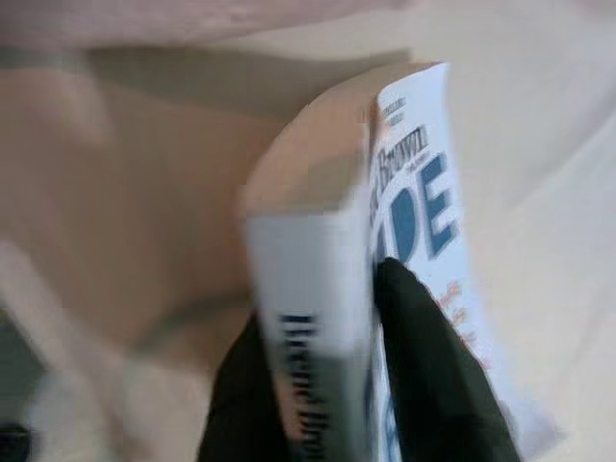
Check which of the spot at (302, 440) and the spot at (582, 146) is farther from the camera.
From the camera's viewpoint, the farther of the spot at (302, 440) and the spot at (582, 146) is the spot at (582, 146).
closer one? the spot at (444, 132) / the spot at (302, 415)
Looking at the spot at (444, 132) and the spot at (302, 415), the camera sits closer to the spot at (302, 415).
